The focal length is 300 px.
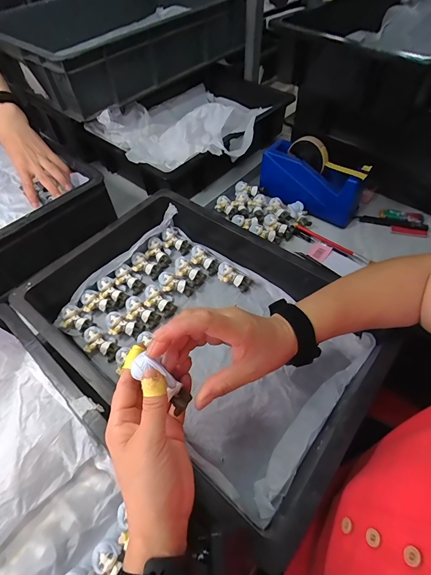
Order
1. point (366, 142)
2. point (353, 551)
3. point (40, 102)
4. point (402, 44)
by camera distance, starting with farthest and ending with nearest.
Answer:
1. point (40, 102)
2. point (402, 44)
3. point (366, 142)
4. point (353, 551)

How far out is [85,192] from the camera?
52.3 cm

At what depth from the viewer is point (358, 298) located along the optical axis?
1.084 ft

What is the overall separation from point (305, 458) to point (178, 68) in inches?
33.86

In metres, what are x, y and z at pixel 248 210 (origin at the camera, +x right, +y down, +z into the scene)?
(0.068, -0.158, 0.619)

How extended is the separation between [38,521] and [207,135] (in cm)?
71.7

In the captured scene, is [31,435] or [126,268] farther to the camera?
[126,268]

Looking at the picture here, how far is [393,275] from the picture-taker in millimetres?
332

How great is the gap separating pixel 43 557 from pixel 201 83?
1.022 m

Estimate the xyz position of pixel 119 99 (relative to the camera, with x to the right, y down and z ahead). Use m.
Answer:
(-0.215, -0.422, 0.673)

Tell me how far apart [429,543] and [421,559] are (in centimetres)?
1.1

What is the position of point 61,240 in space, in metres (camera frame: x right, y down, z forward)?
(-0.280, -0.086, 0.544)

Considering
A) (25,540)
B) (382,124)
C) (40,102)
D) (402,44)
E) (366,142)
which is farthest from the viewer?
(40,102)

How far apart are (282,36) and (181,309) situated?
0.535 m

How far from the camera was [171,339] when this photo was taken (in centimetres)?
23.0

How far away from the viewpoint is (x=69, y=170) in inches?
22.76

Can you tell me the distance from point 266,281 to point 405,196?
0.333m

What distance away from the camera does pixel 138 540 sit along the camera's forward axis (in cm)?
20.3

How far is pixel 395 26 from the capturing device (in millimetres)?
564

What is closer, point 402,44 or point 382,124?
point 382,124

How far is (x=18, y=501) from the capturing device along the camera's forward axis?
0.986 feet

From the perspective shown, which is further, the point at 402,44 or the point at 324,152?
the point at 402,44

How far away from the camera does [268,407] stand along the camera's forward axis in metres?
0.400
